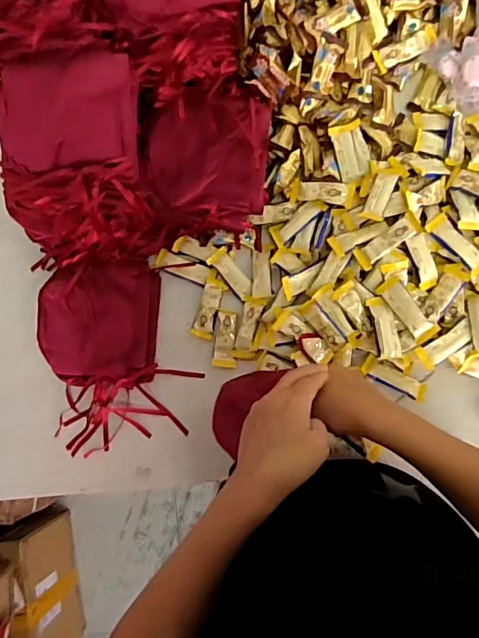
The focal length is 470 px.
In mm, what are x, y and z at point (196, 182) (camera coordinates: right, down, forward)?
(-54, -172, 587)

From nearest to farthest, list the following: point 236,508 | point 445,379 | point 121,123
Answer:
point 236,508 → point 121,123 → point 445,379

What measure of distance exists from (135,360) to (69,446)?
0.16 meters

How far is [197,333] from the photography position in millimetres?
631

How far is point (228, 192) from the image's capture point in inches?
23.18

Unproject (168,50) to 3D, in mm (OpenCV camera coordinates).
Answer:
(-84, -321, 559)

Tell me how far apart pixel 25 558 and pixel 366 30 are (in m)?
1.24

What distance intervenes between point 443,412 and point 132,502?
1011 mm

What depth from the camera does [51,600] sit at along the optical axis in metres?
1.12

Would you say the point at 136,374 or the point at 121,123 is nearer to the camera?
the point at 121,123

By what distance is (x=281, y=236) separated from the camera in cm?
60.9

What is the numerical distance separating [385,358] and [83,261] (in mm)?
412

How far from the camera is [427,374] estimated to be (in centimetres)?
59.5

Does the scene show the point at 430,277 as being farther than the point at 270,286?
No

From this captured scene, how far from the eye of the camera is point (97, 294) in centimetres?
61.6

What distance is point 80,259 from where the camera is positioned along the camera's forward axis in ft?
2.08

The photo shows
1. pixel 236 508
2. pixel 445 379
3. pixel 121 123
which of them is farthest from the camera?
pixel 445 379

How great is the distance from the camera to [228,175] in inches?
22.81

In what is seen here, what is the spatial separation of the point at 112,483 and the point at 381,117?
0.60 meters

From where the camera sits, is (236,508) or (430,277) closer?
(236,508)

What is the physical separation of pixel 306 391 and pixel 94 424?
354 mm

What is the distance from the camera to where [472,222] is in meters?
0.57

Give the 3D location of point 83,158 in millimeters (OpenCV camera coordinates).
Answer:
(-174, -179, 521)
